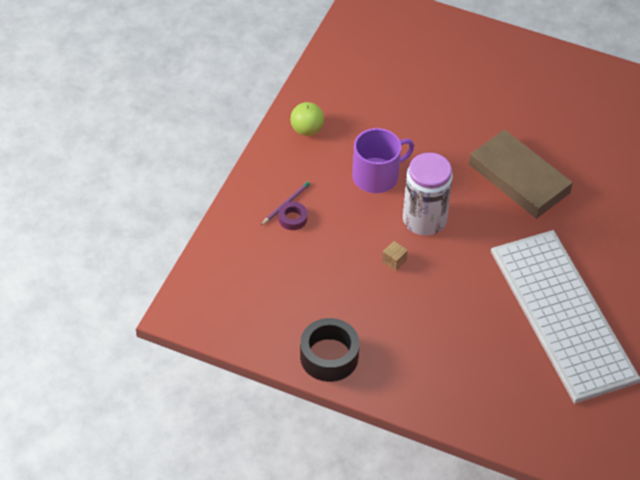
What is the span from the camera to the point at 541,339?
2.92 meters

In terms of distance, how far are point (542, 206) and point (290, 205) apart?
48.1cm

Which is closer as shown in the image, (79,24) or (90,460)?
(90,460)

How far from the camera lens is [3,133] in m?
4.06

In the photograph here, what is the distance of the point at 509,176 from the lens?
3.12 m

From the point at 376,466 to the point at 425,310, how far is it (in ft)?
2.12

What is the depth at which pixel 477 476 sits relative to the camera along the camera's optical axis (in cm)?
348.5

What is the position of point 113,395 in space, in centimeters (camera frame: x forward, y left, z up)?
(359.2, 45.9, -34.6)

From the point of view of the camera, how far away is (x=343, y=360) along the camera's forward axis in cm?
283.7

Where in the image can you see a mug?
(378, 160)

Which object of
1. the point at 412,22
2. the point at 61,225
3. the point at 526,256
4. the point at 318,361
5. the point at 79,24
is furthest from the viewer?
the point at 79,24

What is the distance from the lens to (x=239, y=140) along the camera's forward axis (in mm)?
4058

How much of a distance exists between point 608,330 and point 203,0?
1.85 m

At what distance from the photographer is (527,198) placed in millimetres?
3088

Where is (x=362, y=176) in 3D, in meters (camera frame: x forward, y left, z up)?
(3.107, -0.082, 0.122)

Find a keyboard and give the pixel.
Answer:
(565, 317)

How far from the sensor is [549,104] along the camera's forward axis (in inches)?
129.29

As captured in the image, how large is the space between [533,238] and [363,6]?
70.5cm
